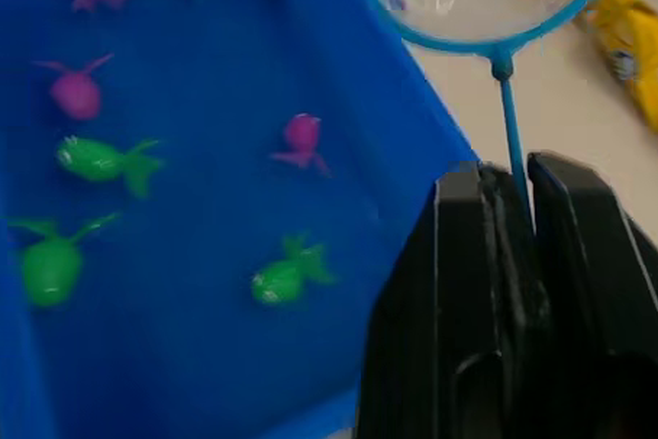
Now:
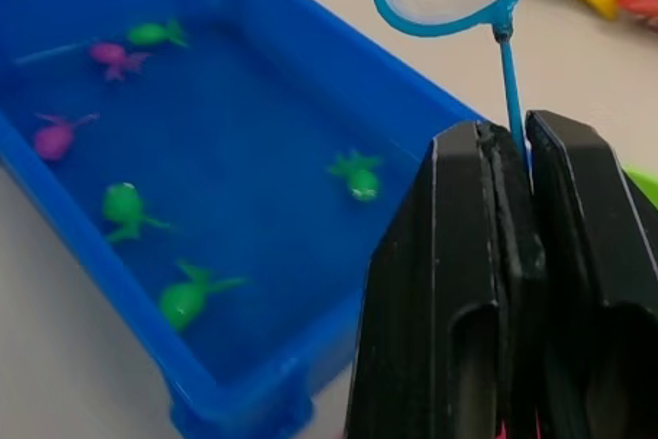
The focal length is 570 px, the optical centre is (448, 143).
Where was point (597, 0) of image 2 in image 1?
[650, 108]
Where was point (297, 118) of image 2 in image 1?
[290, 107]
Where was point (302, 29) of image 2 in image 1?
[337, 14]
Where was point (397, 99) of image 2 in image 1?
[407, 134]
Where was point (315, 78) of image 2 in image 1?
[328, 72]
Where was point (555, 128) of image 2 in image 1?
on the gripper
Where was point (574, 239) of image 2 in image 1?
on the gripper
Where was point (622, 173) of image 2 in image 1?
on the gripper
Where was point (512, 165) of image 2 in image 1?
on the gripper
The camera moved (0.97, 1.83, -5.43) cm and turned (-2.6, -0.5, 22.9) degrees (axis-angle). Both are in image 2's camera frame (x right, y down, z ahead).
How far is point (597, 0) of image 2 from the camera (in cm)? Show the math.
Match in image 1: (650, 108)
Lens distortion: small
With the camera's turn undone = (650, 108) rotated by (2.6, 0.5, -22.9) degrees = (622, 5)
Parallax in x = 622 − 597 = 25 px
Pixels from centre = 622 − 448 = 174 px
Depth = (focal length × move right − pixels from centre × move ahead) ÷ parallax = (570 × 0.97 − 174 × (-5.43)) ÷ 25 = (552.9 − (-944.82)) ÷ 25 = 1497.72 ÷ 25 = 59.9 cm
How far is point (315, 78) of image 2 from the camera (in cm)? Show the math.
Match in image 1: (328, 72)
Lens distortion: small
With the camera's turn undone = (328, 72) rotated by (2.6, 0.5, -22.9) degrees = (309, 98)
Parallax in y = 98 − 78 = 20 px
Pixels from centre = 98 − 143 = -45 px
Depth = (focal length × move down − pixels from centre × move ahead) ÷ parallax = (570 × 1.83 − (-45) × (-5.43)) ÷ 20 = (1043.1 − 244.35) ÷ 20 = 798.75 ÷ 20 = 39.9 cm
